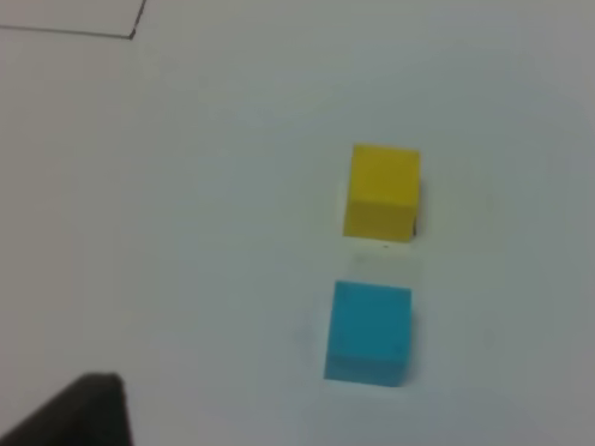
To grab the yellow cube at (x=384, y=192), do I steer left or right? right
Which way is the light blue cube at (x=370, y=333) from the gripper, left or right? right
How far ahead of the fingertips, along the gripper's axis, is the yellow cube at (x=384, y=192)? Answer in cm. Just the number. 27.7
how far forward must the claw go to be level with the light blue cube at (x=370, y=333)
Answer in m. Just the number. 0.209
